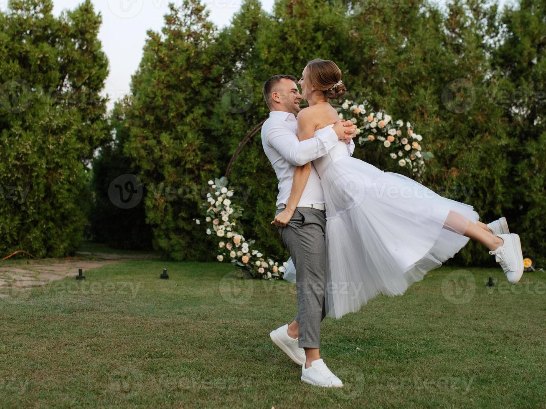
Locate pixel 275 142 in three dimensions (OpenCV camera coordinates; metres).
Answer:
(0.01, -0.36, 3.10)

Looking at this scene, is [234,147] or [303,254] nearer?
[303,254]

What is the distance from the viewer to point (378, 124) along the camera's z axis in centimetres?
749

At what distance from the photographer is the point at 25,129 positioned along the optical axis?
9.83 m

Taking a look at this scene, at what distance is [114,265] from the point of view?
9.02m

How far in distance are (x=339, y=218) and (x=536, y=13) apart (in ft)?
26.2

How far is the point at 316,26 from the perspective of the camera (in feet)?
29.1

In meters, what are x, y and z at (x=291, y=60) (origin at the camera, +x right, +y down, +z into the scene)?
(0.30, -2.33, 8.78)

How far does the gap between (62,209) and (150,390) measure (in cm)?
801

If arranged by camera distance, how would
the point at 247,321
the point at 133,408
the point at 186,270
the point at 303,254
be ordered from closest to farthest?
1. the point at 133,408
2. the point at 303,254
3. the point at 247,321
4. the point at 186,270

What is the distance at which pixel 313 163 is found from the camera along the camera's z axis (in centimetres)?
318

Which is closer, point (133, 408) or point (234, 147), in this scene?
point (133, 408)

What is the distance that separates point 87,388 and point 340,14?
781cm

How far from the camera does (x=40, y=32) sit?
10247 mm

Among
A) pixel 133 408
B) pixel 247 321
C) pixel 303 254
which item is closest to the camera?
pixel 133 408

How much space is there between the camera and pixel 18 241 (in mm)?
9814

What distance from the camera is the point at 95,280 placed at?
6.96 metres

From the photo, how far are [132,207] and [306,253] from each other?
9770 mm

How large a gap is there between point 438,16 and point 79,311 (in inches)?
307

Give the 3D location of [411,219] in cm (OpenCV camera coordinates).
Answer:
(75, 8, 296)

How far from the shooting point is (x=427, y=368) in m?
3.24

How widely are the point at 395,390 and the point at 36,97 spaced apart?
9.12 m

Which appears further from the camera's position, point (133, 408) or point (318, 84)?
point (318, 84)
